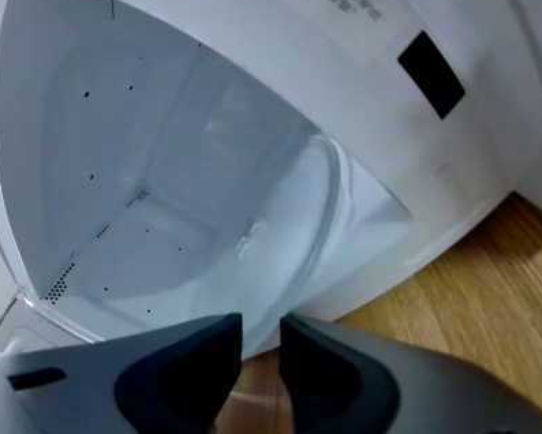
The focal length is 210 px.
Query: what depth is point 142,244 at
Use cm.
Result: 28.2
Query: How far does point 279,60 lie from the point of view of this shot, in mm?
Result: 41
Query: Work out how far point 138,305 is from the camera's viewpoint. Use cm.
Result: 22.2
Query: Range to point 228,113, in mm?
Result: 263
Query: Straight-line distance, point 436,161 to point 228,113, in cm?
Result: 26.8
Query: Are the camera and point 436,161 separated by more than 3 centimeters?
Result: Yep
